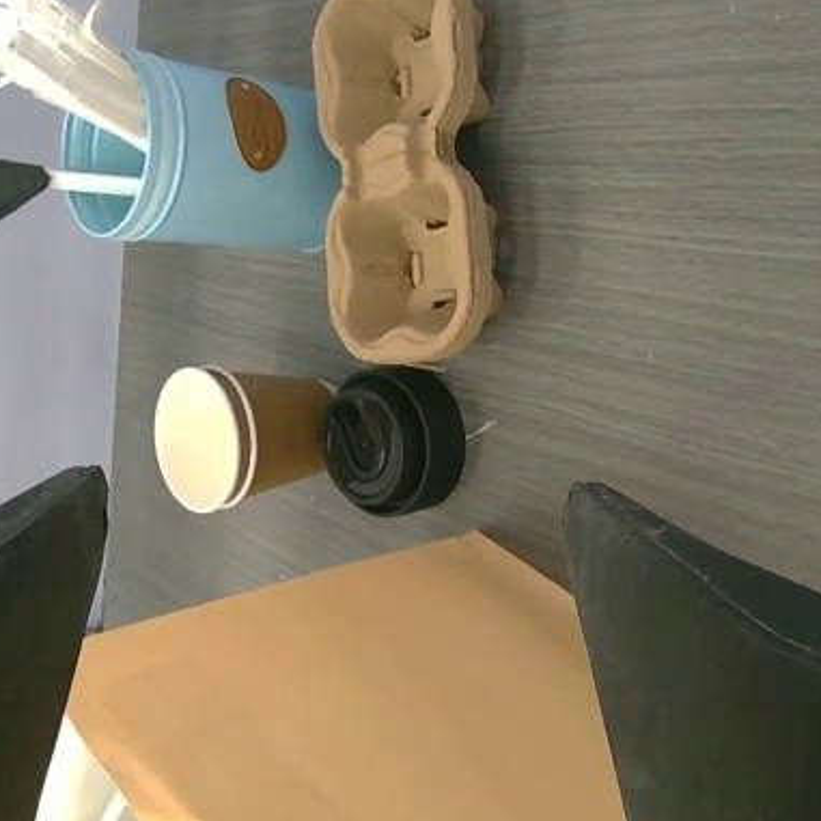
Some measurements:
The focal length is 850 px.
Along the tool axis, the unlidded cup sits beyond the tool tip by 20.9 centimeters.
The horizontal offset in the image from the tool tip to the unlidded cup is 6.1 centimeters left.
